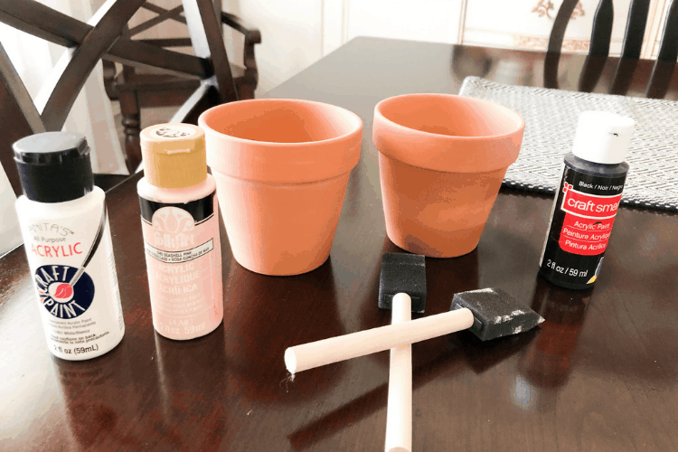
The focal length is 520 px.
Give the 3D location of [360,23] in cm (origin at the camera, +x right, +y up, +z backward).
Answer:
(11, 101, -258)

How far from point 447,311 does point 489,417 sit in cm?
11

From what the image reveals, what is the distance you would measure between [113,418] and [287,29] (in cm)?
260

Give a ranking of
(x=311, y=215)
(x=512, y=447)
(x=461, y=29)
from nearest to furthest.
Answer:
(x=512, y=447)
(x=311, y=215)
(x=461, y=29)

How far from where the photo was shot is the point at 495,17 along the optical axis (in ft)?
7.55

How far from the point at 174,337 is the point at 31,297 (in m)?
0.13

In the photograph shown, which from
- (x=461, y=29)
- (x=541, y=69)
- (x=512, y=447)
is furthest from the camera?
(x=461, y=29)

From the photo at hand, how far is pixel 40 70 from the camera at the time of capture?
142cm

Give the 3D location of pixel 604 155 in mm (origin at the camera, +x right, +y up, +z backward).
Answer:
(198, 53, -388)

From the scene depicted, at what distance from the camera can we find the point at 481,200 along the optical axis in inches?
17.8

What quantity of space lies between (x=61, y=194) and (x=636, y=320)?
42 cm

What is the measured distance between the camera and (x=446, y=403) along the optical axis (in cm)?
32

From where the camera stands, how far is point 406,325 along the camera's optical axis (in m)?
0.34

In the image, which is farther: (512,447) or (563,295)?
(563,295)

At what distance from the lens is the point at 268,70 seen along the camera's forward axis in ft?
9.05

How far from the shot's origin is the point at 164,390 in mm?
316

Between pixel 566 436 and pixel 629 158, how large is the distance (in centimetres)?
51

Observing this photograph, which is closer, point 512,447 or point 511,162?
point 512,447

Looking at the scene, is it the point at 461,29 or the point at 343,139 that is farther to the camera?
the point at 461,29

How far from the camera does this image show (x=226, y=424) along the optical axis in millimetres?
295

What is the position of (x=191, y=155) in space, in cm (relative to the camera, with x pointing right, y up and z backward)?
(-9, 4, -31)

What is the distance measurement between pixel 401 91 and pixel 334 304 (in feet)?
2.03

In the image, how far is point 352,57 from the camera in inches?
46.4
